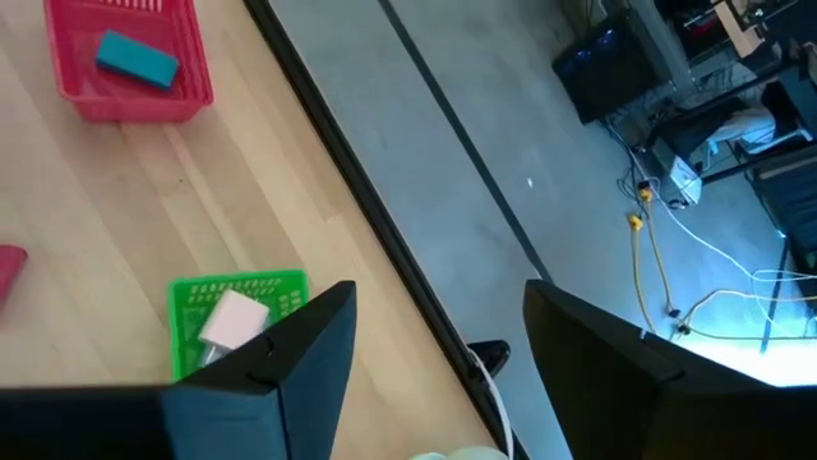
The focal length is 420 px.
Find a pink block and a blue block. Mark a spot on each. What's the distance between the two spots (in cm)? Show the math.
Pink block: at (236, 321), depth ≈ 34.1 cm
Blue block: at (125, 56), depth ≈ 39.0 cm
Difference in the image plane ≈ 27.1 cm
Depth difference = 39.0 - 34.1 = 4.9 cm
Distance = √(difference in the image plane² + depth difference²) = √(27.1² + 4.9²) = 27.5 cm
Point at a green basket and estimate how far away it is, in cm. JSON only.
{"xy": [276, 288], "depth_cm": 38.4}
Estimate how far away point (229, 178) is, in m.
0.432
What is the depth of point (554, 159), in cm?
235.9
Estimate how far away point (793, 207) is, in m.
3.955
